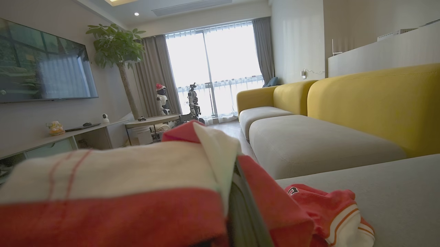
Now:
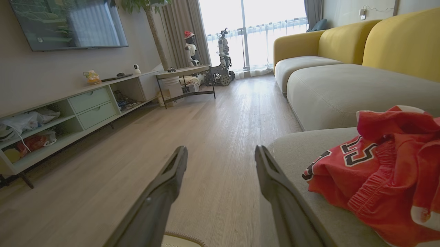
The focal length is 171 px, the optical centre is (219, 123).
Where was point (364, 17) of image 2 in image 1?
[305, 77]
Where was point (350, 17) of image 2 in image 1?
[295, 76]
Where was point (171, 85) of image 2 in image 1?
[140, 133]
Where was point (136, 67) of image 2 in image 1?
[104, 116]
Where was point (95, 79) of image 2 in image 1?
[59, 130]
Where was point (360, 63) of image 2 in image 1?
[305, 115]
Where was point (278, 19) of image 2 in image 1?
[239, 76]
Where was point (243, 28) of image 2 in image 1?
[210, 83]
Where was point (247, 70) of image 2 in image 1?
[216, 117]
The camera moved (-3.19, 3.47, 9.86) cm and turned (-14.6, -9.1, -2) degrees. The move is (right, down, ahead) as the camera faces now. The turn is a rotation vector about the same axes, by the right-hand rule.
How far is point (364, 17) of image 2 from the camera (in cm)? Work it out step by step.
In image 1: (305, 77)
Lens distortion: too large to triangulate
Depth by eye ≈ 176.6 cm
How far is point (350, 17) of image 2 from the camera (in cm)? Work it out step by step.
In image 1: (295, 76)
Lens distortion: too large to triangulate
Depth by eye ≈ 205.6 cm
